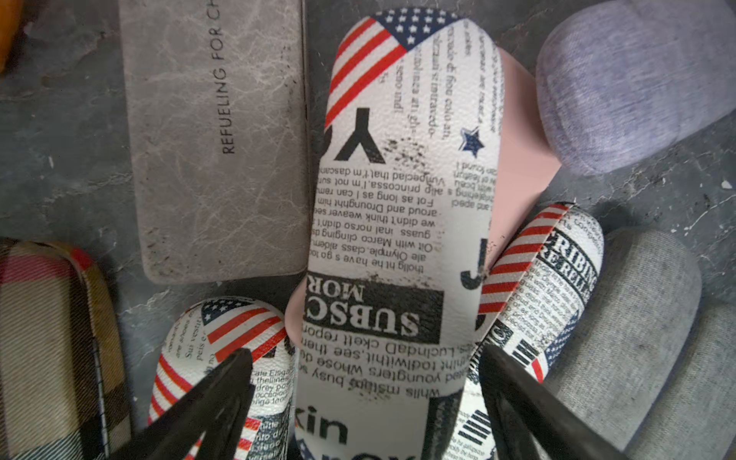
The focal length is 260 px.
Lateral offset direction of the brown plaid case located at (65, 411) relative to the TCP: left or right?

left

